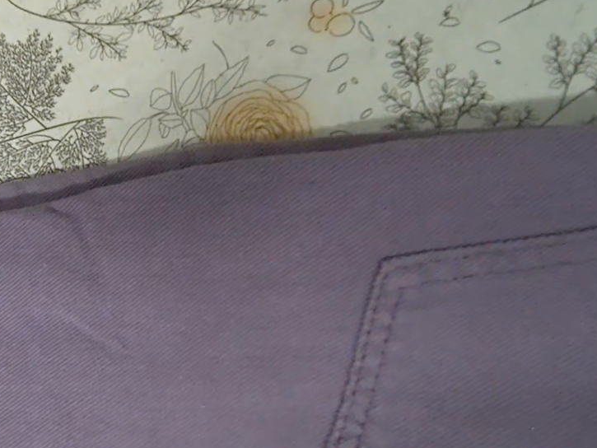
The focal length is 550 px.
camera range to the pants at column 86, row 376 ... 205mm
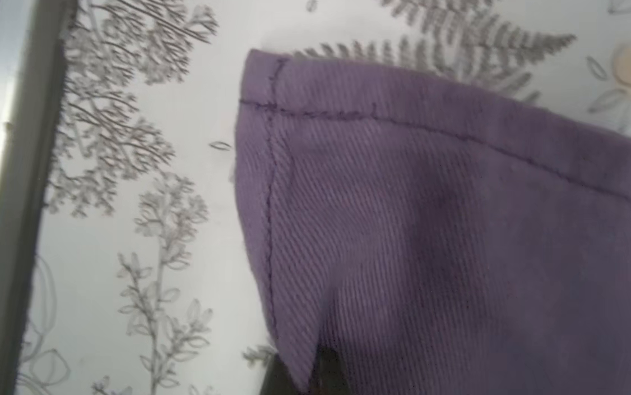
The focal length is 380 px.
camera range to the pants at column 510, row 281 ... 102mm
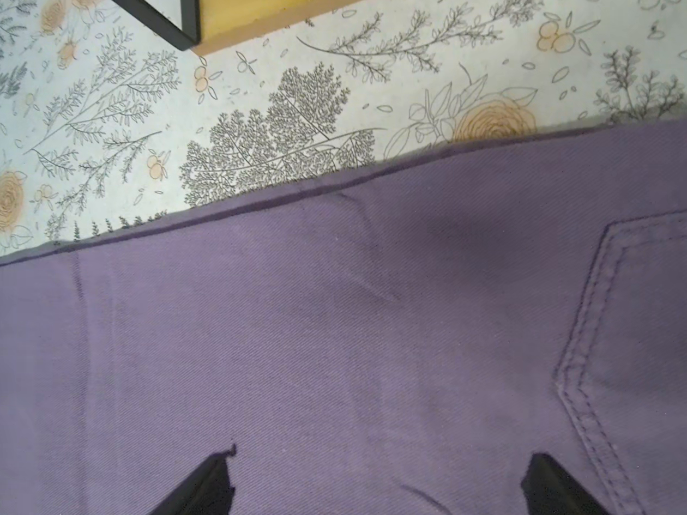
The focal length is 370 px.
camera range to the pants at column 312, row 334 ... 201mm
